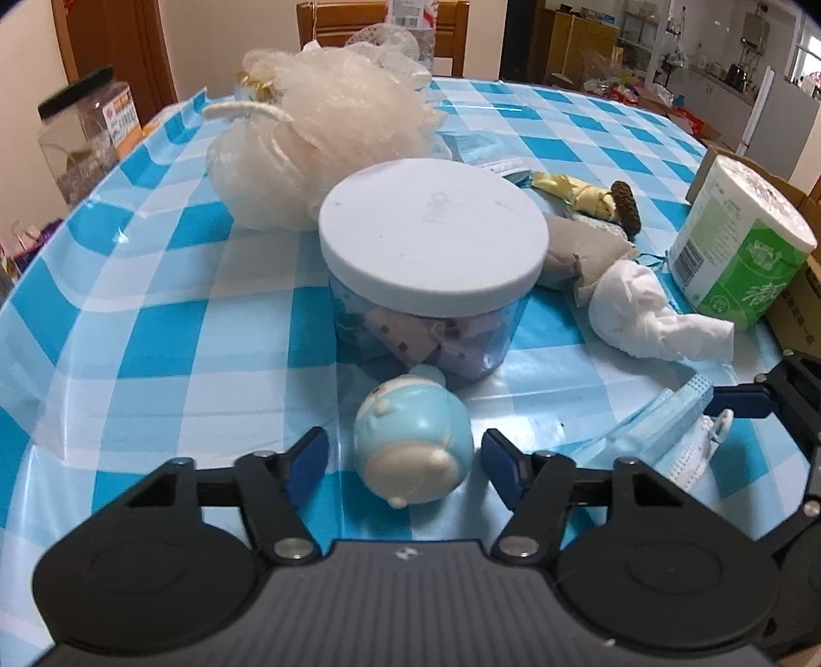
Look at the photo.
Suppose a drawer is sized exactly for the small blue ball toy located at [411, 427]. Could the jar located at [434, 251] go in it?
no

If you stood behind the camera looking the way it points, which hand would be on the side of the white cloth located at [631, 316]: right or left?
right

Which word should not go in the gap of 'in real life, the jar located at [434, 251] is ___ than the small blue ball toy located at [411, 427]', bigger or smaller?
smaller

